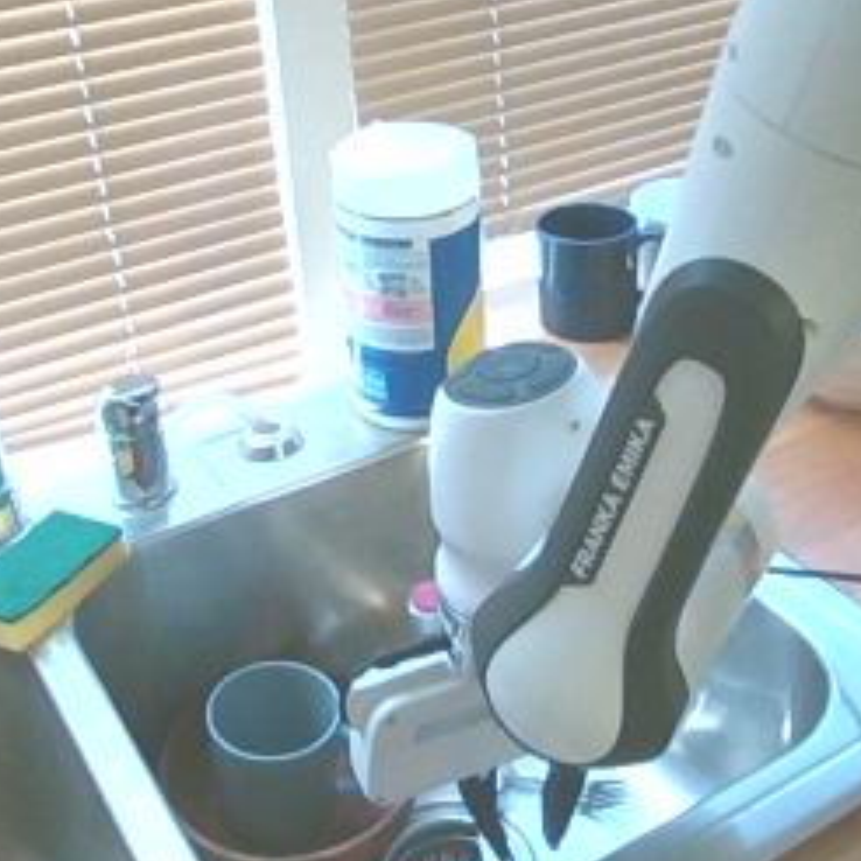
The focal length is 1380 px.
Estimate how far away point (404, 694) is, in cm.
73.2
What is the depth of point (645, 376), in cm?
52.9
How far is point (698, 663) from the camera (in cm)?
59.2
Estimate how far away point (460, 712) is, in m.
0.751
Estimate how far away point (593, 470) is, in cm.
55.3
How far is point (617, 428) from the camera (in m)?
0.541
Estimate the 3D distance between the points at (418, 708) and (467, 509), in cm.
13.0
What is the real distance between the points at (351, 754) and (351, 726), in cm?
2.4
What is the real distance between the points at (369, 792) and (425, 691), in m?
0.067
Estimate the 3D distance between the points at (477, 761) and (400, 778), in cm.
4.6
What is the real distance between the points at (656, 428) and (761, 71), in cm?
14.1
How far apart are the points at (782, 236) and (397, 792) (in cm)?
41.8
